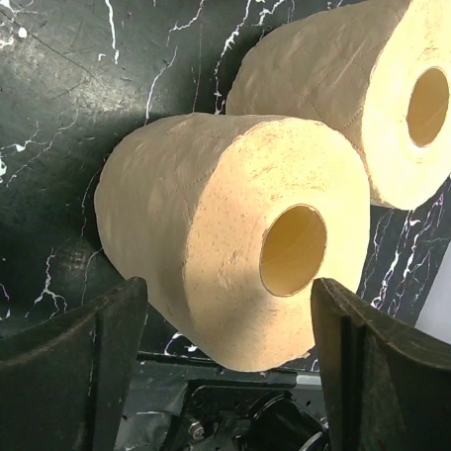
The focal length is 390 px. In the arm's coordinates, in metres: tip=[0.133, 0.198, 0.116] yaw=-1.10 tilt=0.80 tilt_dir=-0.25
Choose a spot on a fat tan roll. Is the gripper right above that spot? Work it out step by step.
Fat tan roll: pixel (382, 69)
Going straight down, the gripper lands at: (228, 284)
Offset right in the image ≈ 0.084 m
Offset up in the image ≈ 0.083 m
Image right, in the arm's axes = (cos(yaw), sin(yaw)) = (cos(-1.10), sin(-1.10)) = (0.454, -0.891)
Image up, in the arm's axes = (-sin(yaw), cos(yaw)) = (0.891, 0.454)
Move = offset right × image right + offset up × image up = 0.084 × (0.454, -0.891) + 0.083 × (0.891, 0.454) = (0.112, -0.037) m
Goal = tip + move = (0.133, 0.198) + (0.112, -0.037) = (0.245, 0.161) m
Distance to move = √(0.112² + (-0.037)²) = 0.118 m
Lined up (within 0.02 m)? 0.118 ≥ 0.02, so no
